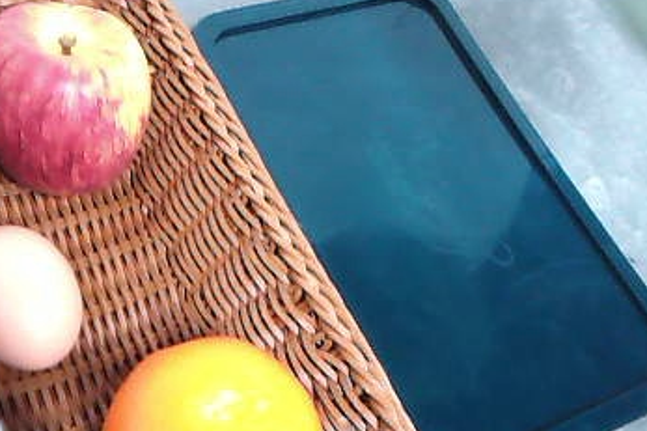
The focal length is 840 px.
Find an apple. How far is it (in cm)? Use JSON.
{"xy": [60, 66], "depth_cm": 31.9}
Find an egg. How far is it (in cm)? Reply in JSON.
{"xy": [15, 280], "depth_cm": 30.6}
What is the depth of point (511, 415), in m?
0.38
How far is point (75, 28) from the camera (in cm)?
33.4
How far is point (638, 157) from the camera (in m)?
0.48
